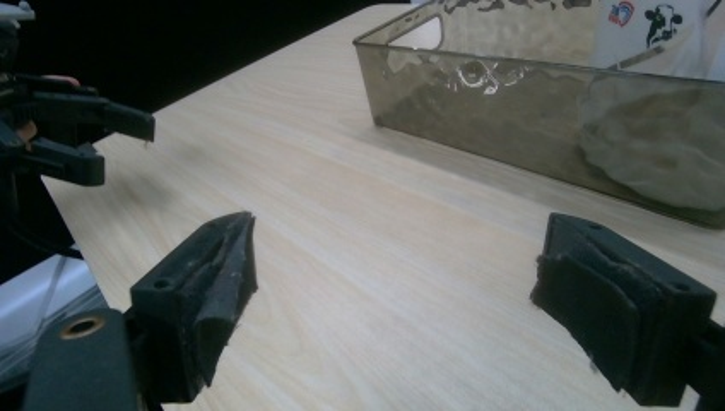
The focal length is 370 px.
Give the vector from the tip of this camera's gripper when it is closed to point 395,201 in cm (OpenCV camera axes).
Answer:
(1.5, -0.9, 14.7)

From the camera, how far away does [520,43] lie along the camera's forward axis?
35.6 cm

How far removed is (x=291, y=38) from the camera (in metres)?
1.40

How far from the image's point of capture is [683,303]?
0.202ft

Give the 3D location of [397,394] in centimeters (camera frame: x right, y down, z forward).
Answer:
(1.6, 8.3, 16.2)

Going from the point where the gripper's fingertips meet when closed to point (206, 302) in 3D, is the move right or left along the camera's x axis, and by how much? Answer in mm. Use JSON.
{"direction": "left", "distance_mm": 38}

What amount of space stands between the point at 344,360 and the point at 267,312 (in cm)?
5.7

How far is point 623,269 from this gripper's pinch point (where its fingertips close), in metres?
0.06

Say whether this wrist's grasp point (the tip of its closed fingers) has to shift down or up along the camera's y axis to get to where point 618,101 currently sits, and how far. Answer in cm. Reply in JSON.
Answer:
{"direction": "up", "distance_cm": 5.8}

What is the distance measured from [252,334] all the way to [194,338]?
0.481 feet

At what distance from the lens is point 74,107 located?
29.8cm

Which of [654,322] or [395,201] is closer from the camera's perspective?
[654,322]

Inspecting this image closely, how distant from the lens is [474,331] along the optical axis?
17.5cm

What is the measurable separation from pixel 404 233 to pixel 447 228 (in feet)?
0.09

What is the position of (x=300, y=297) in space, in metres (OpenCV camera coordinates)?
(-0.036, 0.053, 0.215)

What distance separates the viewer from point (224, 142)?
1.272ft

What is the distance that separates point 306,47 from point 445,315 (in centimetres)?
50.8

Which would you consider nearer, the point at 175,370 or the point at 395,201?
the point at 175,370

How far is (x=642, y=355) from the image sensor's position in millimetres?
66

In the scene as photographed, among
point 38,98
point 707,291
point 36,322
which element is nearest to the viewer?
point 707,291

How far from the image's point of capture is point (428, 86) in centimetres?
26.5

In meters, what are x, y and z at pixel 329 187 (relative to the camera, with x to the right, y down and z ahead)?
(-0.025, -0.014, 0.289)

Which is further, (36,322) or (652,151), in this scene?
(36,322)

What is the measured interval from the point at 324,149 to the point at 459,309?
0.20 metres

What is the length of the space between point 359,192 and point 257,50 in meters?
1.25

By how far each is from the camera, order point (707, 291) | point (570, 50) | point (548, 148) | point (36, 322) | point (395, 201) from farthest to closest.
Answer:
point (36, 322), point (570, 50), point (395, 201), point (548, 148), point (707, 291)

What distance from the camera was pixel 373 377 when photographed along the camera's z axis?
6.69 inches
